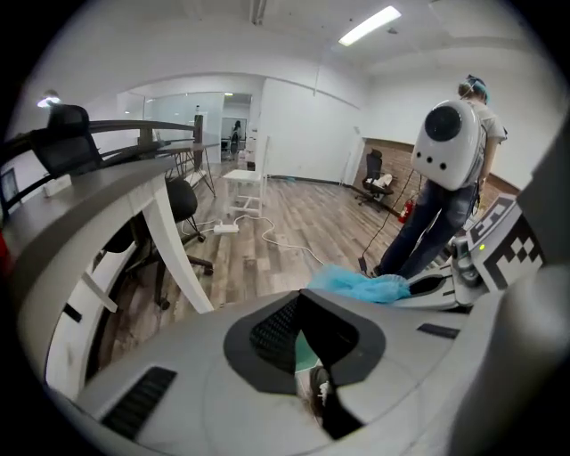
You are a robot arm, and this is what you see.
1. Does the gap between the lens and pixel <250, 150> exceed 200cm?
yes
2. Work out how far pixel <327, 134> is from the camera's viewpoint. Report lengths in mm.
about 2713mm
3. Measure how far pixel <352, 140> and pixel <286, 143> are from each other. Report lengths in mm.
about 1688mm
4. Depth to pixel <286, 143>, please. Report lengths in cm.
about 261.3cm
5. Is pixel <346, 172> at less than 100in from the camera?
no
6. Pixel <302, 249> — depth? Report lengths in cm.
about 113.6cm
